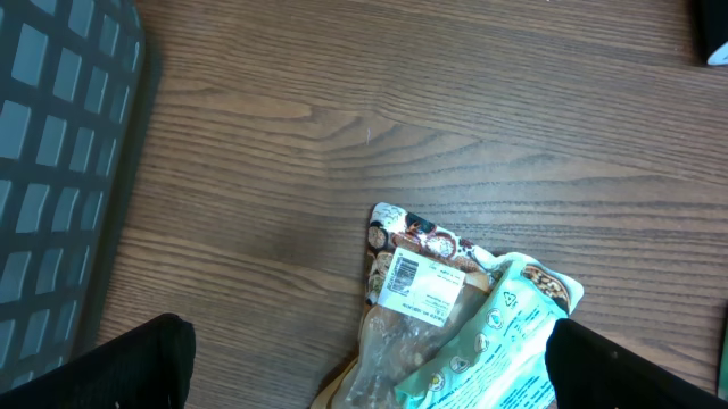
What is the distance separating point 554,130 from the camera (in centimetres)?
27.7

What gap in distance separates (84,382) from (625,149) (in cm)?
32.8

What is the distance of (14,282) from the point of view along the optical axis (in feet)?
0.609

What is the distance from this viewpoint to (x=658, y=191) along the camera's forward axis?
0.270m

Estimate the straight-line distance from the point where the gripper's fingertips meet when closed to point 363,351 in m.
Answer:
0.154

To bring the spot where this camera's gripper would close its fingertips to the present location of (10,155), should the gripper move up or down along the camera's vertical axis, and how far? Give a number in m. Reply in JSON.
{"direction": "up", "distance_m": 0.057}

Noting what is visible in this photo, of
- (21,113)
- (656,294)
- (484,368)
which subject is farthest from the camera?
(656,294)

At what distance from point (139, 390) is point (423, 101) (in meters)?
0.254

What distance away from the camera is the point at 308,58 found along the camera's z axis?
11.42 inches

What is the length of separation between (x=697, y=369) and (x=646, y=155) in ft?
0.515

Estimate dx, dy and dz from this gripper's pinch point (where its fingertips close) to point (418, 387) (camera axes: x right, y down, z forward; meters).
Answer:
(0.032, 0.078, 0.129)

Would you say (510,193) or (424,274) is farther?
(510,193)

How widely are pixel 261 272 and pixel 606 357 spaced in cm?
24.4

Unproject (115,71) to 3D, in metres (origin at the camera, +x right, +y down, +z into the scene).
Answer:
(-0.156, -0.084, 0.227)

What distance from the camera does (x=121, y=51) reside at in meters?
0.228

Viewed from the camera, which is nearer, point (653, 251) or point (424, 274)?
point (424, 274)

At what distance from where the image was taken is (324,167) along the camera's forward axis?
0.283 metres

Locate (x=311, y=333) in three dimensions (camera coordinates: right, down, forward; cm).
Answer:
(-4.1, 9.5, 27.5)

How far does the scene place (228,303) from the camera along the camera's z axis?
280 millimetres

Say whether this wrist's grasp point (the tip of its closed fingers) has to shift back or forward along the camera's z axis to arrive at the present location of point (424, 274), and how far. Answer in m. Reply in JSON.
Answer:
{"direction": "forward", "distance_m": 0.147}

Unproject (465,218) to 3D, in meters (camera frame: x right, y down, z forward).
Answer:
(0.074, 0.010, 0.275)

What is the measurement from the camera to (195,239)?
28.4 cm

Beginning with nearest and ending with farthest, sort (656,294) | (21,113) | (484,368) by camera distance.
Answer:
1. (21,113)
2. (484,368)
3. (656,294)

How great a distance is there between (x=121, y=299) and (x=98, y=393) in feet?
0.865

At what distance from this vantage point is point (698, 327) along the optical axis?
0.262m

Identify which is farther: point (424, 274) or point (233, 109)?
point (233, 109)

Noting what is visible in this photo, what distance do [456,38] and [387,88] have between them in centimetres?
6.7
